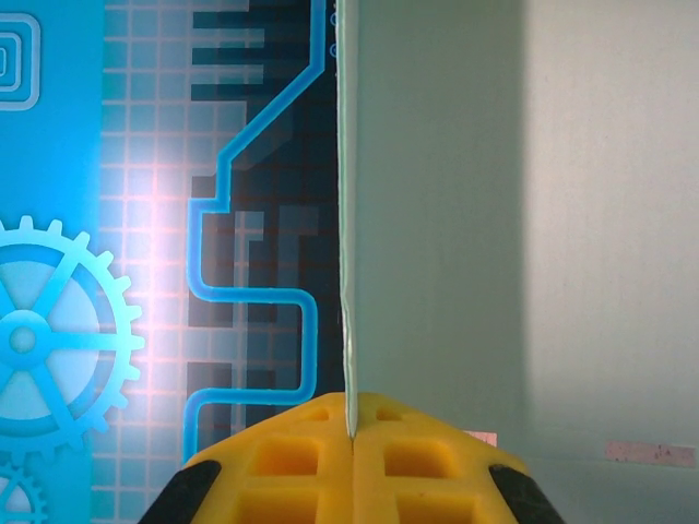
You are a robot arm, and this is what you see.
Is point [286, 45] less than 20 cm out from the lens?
no

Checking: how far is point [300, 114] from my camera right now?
about 49.2 cm

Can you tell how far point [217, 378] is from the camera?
about 48.9 cm

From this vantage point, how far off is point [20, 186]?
about 49.9 cm

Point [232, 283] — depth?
about 49.1 cm

